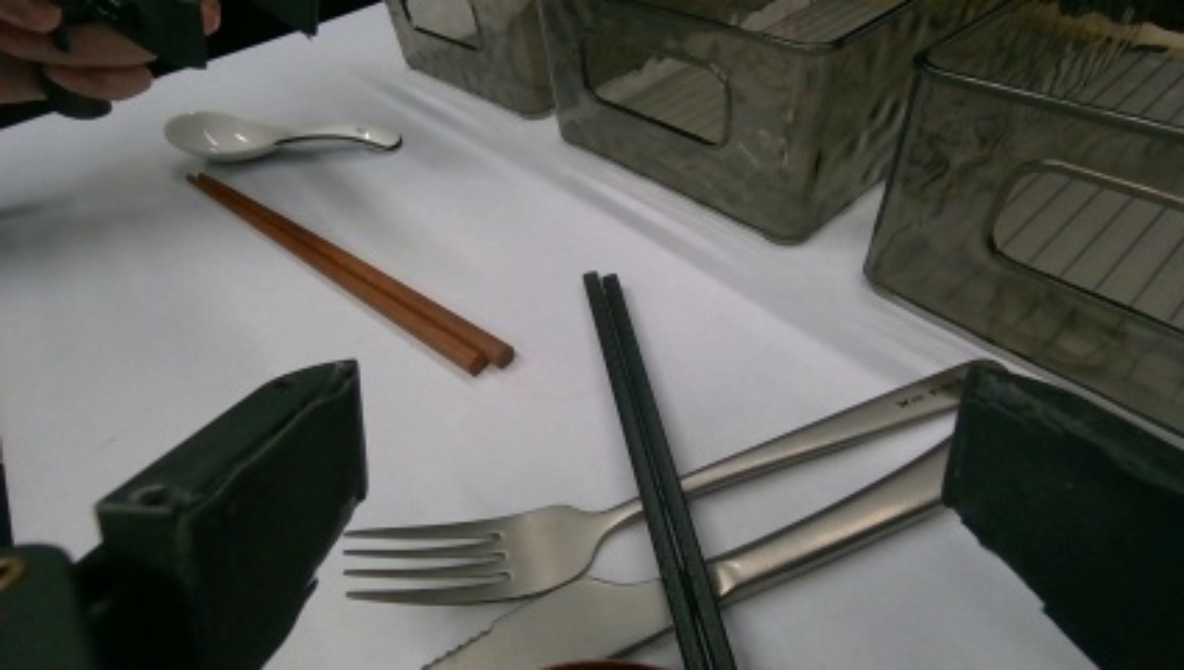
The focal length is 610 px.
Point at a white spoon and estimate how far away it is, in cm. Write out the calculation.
Pixel: (261, 135)
Edges: (166, 138), (400, 138)
Size in pixels = 400 - 166 = 234 px
Actual size ≈ 13.7 cm
Distance from the camera = focal length · actual size / size in pixels = 610 · 13.7 / 234 = 35.7 cm
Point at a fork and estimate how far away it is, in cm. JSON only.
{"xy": [559, 540], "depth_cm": 16.2}
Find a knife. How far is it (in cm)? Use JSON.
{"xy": [783, 548], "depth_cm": 14.9}
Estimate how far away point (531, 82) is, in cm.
32.4
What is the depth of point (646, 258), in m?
0.243
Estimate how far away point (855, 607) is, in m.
0.141
